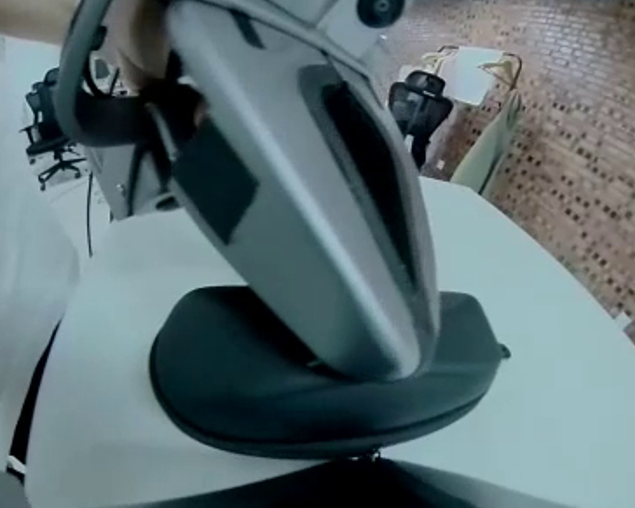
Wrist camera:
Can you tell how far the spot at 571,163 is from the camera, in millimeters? Roughly 1355 millimeters from the viewpoint.
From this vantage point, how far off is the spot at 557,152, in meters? 1.457 meters or so.
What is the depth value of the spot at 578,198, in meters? About 1.307 meters.
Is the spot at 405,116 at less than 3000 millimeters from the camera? Yes
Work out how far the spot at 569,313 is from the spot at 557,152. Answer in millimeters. It comes to 2018 millimeters.
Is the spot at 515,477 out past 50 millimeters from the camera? Yes
